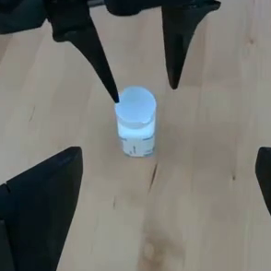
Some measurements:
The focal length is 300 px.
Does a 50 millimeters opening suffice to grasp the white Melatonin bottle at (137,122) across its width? Yep
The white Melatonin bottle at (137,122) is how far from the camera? The z-distance from the camera to the white Melatonin bottle at (137,122) is 278 millimeters.
